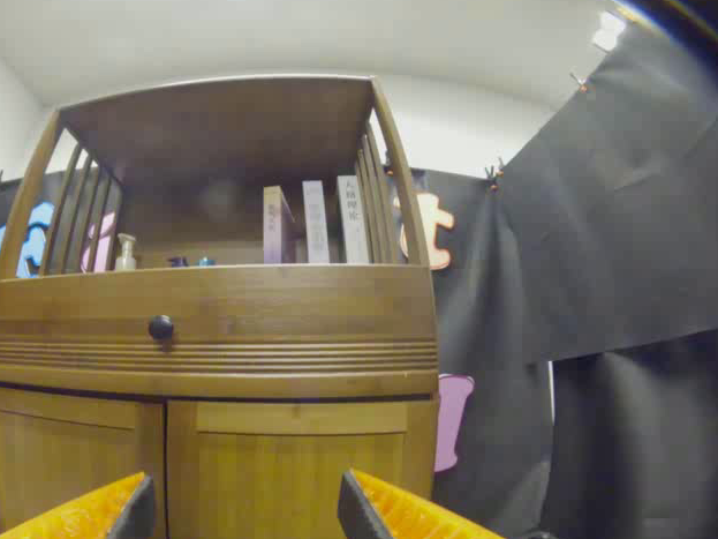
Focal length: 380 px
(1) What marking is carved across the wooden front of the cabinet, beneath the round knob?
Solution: Horizontal parallel grooves
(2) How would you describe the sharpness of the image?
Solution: Somewhat soft and slightly blurry
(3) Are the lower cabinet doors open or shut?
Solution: The lower cabinet doors are shut.
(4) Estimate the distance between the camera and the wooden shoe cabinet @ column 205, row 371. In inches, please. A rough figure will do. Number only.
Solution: 12
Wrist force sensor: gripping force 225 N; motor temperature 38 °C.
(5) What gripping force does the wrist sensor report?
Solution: 225 N
